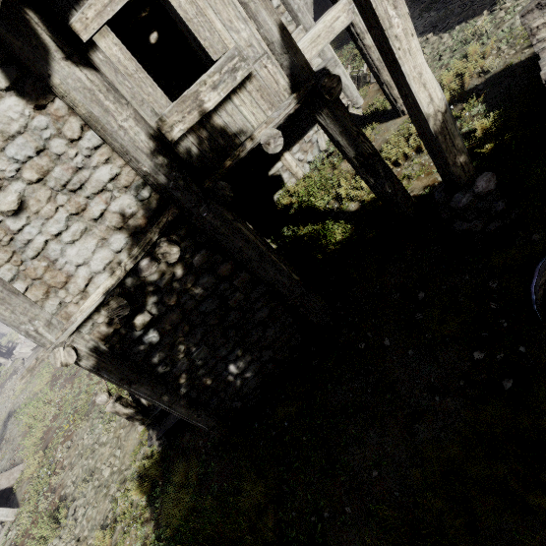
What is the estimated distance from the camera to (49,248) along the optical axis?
12.7ft

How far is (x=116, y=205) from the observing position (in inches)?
154

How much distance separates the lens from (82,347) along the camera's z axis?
14.2 ft

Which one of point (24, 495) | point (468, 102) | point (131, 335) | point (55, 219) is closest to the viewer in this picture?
point (55, 219)

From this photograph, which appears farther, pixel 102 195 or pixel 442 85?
pixel 442 85

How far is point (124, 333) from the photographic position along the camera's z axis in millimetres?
4564

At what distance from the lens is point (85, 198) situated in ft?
12.4

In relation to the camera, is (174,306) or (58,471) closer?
(174,306)

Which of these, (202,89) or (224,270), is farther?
(224,270)

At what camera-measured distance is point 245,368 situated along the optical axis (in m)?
5.43

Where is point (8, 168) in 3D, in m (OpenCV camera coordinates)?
(-3.03, -1.20, 3.47)

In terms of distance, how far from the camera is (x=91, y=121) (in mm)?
3421

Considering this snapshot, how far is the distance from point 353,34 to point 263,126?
13.8ft

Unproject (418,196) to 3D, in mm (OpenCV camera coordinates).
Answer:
(2641, -1413, 5739)

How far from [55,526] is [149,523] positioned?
12.7 feet

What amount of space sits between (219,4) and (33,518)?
13.3 m

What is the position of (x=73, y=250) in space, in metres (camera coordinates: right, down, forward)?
(-2.57, -0.30, 3.96)

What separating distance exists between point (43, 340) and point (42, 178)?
2121 mm

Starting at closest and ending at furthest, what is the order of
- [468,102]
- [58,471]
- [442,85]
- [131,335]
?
[131,335]
[468,102]
[442,85]
[58,471]

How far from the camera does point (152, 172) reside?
12.3 ft

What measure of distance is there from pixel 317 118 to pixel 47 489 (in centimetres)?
1276

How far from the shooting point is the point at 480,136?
17.9ft

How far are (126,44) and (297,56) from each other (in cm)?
540
